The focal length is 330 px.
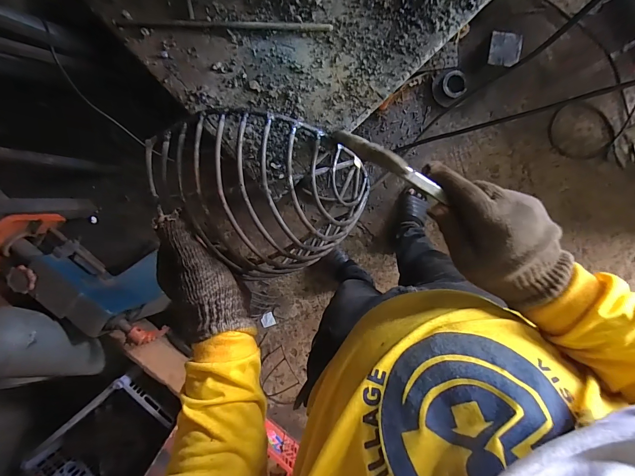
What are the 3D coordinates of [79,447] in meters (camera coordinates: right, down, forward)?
(-0.848, 0.747, 1.185)

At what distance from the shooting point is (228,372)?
0.314m

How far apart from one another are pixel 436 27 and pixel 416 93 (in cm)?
95.8

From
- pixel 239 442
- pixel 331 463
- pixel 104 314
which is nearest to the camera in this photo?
pixel 331 463

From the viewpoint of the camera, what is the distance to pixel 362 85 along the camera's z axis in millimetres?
316

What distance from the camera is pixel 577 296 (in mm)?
277

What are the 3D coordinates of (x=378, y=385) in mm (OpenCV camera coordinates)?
(47, 115, 258)

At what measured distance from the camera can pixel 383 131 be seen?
1203mm

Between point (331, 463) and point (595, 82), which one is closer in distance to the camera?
point (331, 463)

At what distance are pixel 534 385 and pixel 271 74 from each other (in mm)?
335

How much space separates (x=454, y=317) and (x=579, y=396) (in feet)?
0.319

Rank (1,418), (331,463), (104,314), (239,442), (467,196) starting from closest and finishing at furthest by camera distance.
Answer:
(331,463) < (467,196) < (239,442) < (104,314) < (1,418)

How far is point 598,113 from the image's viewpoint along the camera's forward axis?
3.789ft

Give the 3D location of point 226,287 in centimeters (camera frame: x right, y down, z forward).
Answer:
(-9.2, 5.0, 33.4)

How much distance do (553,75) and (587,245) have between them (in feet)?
2.062

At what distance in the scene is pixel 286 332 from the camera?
4.250ft

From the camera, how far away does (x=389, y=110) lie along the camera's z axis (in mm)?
1189

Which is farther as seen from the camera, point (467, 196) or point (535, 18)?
point (535, 18)

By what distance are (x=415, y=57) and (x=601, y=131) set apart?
127.2cm

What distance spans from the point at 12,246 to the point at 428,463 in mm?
1106

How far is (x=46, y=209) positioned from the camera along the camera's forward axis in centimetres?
105.1

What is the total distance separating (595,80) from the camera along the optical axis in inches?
45.01
